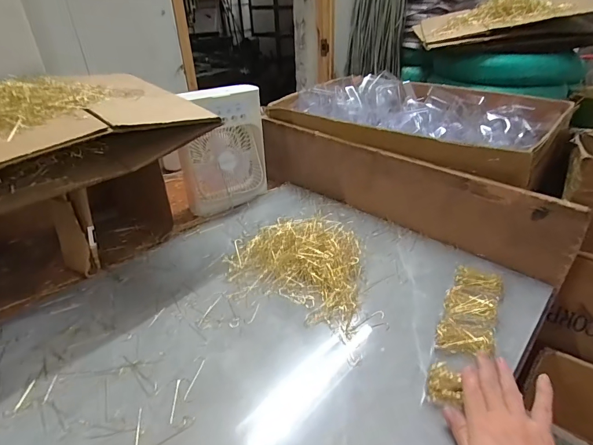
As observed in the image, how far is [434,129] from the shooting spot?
0.775 metres

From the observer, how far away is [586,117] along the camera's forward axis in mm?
1358

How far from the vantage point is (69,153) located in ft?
1.866

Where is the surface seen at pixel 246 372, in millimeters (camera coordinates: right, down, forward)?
(-63, 191, 479)

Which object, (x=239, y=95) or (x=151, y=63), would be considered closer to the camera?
(x=239, y=95)

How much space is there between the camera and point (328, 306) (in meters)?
0.564

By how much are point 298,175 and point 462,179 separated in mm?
419

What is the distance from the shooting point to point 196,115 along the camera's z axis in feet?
2.020

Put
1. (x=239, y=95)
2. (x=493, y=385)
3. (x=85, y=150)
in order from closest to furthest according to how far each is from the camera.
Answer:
(x=493, y=385) → (x=85, y=150) → (x=239, y=95)

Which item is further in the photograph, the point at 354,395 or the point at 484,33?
the point at 484,33

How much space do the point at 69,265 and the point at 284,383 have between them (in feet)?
1.457

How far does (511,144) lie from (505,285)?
0.363 m

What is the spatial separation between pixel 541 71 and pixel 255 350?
1.162 meters

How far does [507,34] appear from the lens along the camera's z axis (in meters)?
1.145

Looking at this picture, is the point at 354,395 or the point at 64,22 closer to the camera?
the point at 354,395

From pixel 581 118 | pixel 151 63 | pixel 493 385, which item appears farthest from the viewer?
pixel 581 118

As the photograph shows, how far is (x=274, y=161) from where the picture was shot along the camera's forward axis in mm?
970

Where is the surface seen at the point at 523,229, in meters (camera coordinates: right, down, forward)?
(0.372, 0.012, 0.596)

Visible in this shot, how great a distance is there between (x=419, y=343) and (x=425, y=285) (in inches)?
4.93

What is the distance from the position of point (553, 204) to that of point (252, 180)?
61.2 centimetres

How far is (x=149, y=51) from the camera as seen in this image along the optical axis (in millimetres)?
1025

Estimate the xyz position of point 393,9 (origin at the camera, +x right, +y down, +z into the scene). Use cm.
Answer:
(39.9, -87.1, 151.1)

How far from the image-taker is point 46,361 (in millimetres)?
502
